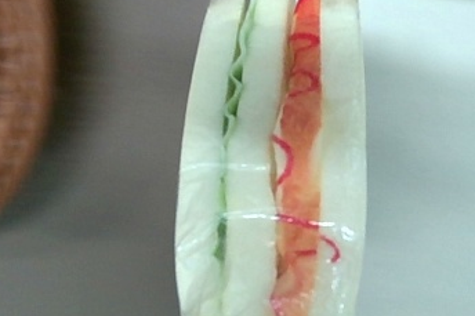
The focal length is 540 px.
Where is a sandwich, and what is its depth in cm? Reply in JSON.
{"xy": [274, 211], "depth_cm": 13.6}
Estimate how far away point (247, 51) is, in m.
0.157
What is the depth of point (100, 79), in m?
0.313
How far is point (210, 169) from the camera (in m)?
0.141
